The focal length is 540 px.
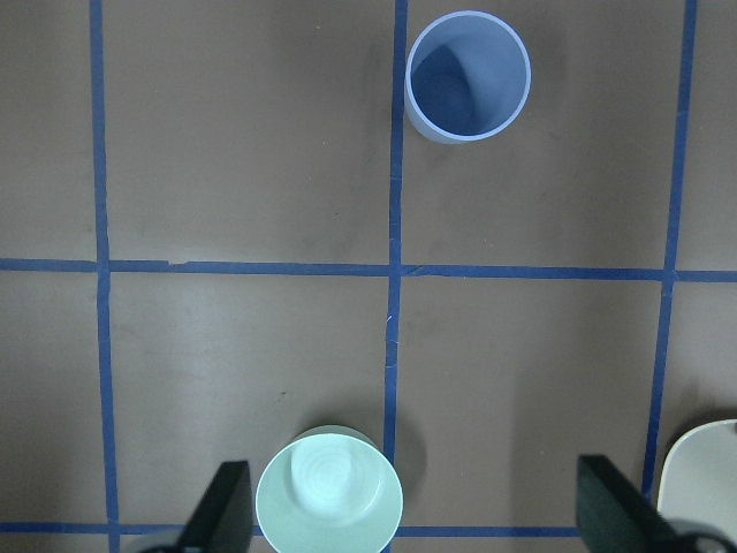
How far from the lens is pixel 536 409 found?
0.474 meters

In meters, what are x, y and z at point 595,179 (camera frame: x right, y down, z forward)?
(0.188, -0.081, 0.447)

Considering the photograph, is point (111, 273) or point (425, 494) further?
point (425, 494)

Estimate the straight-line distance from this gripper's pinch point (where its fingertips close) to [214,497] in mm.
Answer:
61

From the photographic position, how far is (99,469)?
47.2cm

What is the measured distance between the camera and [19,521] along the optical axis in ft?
1.565

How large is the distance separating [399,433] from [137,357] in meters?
0.236

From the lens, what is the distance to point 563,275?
458 millimetres

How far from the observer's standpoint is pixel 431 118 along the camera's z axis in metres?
0.434

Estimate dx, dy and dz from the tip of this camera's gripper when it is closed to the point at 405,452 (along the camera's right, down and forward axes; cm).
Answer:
(1.9, 9.8, 31.6)

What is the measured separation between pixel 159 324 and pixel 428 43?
310 millimetres

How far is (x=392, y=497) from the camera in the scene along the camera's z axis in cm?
45.5

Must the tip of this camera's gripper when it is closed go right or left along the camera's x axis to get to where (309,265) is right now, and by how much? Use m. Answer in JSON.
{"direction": "left", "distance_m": 0.064}

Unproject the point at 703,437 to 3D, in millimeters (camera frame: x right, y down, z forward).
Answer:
(294, 142, 472)

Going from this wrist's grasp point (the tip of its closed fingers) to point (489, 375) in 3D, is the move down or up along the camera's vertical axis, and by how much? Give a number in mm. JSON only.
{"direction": "down", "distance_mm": 28}

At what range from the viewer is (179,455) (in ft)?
1.549

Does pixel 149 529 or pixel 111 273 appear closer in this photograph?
pixel 111 273

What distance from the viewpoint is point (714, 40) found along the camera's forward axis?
43.4 cm

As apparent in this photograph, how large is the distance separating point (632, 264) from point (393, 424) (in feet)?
0.815

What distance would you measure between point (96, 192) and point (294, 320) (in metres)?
0.194

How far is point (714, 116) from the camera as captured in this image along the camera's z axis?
0.442 metres

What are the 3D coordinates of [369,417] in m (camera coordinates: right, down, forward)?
(-0.002, 0.124, 0.471)

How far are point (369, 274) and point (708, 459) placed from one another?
346mm

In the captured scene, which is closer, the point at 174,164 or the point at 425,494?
the point at 174,164

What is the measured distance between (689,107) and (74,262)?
52.7cm
